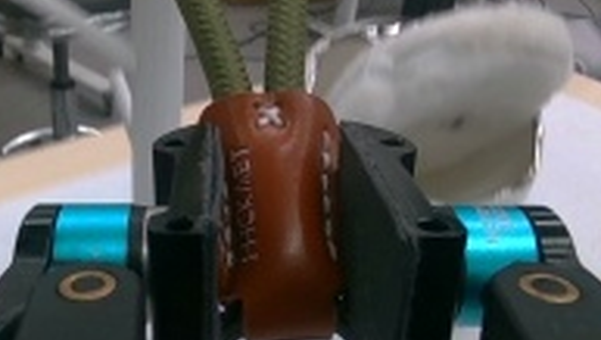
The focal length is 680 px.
Operator: Which of the two, point column 502, row 32 or the keychain at column 269, row 219, is further from the camera?
Robot: Point column 502, row 32
Operator: Depth of point column 555, row 176 from the viewer, in centimetres? Round it.
Robot: Approx. 51 cm
Operator: Estimate the distance that separates point column 60, row 101 and the keychain at column 269, row 219. (Unit: centimetres) Round it.
Robot: Approx. 120 cm
Operator: Tell me the distance between the camera and point column 60, row 101. (Unit: centimetres) Round it.
Robot: Approx. 120 cm
Operator: Point column 14, row 151 or point column 82, row 294: which one is farther away from the camera?
Robot: Point column 14, row 151
